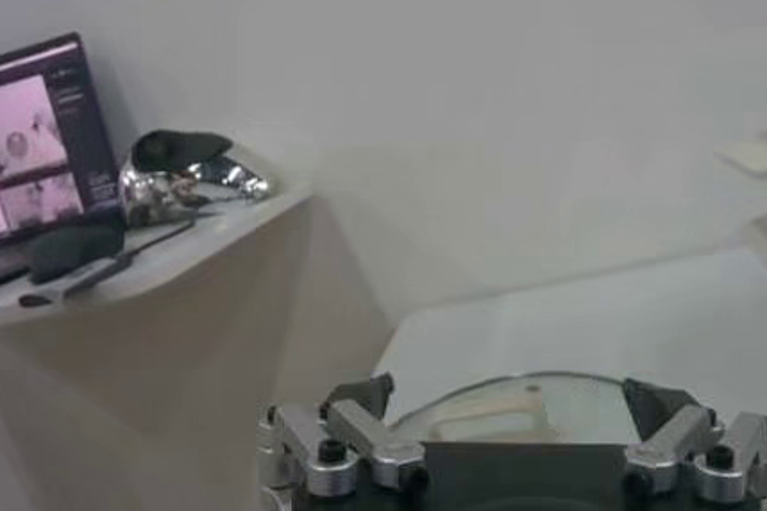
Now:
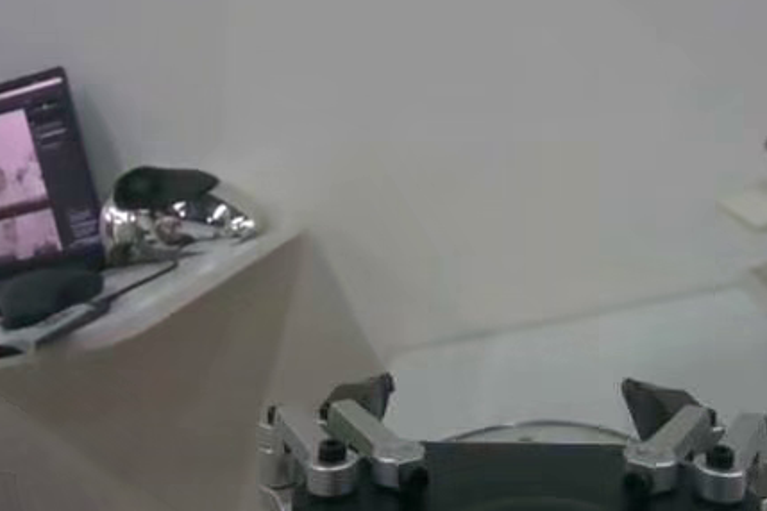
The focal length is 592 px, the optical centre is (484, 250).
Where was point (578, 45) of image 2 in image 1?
[587, 3]
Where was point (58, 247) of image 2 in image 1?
[79, 210]
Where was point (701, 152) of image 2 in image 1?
[711, 111]
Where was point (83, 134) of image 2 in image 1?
[99, 99]
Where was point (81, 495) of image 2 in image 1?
[108, 450]
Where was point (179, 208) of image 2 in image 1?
[195, 170]
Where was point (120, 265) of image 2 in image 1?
[139, 226]
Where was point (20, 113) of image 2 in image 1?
[38, 79]
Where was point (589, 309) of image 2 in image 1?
[597, 269]
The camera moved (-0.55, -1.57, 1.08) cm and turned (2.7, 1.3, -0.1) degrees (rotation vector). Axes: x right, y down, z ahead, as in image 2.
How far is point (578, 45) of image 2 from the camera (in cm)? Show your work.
Match in image 1: (587, 3)
Lens distortion: small
Without the rotation = (587, 3) rotated by (-2.7, -1.3, 0.1) degrees = (572, 36)
Parallax in y = 36 - 45 = -9 px, too small to triangulate
Depth by eye ≈ 70.1 cm
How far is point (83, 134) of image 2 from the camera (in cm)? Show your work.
Match in image 1: (99, 99)
Lens distortion: small
Without the rotation = (99, 99) rotated by (-2.7, -1.3, 0.1) degrees = (84, 126)
Parallax in y = 126 - 134 = -8 px, too small to triangulate
Depth by eye ≈ 81.5 cm
